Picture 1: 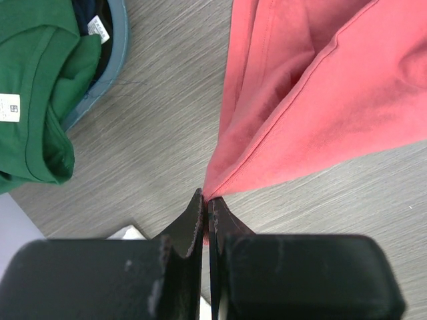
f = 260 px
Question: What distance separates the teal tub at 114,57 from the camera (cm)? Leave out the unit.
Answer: 22.6

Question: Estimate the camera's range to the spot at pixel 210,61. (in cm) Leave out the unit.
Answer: 28.7

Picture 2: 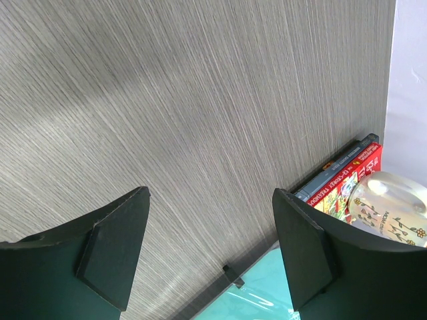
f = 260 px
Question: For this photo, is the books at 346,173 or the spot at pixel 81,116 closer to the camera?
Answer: spot at pixel 81,116

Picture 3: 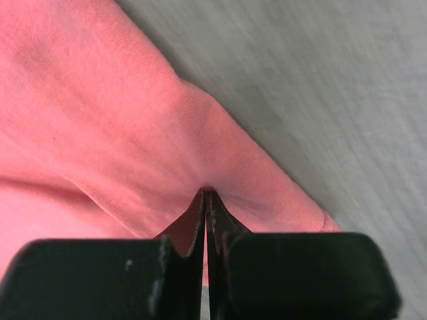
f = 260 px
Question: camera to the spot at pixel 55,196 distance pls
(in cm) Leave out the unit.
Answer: 17.7

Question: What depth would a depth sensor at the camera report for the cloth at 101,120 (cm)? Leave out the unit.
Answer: 13.0

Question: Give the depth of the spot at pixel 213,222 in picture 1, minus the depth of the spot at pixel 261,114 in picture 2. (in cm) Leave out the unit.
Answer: -22.2

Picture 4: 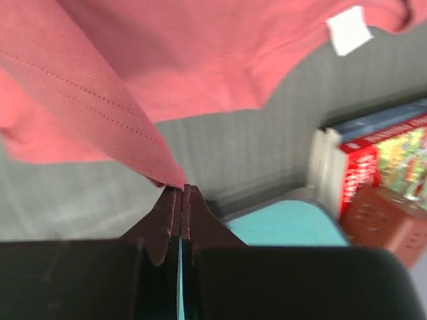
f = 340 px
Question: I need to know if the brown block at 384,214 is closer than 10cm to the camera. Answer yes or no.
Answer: no

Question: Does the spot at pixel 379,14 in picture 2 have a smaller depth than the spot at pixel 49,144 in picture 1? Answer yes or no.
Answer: no

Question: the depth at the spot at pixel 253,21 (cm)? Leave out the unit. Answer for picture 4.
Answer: 24.8

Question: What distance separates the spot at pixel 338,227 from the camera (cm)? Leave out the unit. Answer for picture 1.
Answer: 32.5

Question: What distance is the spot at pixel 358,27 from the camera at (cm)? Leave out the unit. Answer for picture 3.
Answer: 8.6

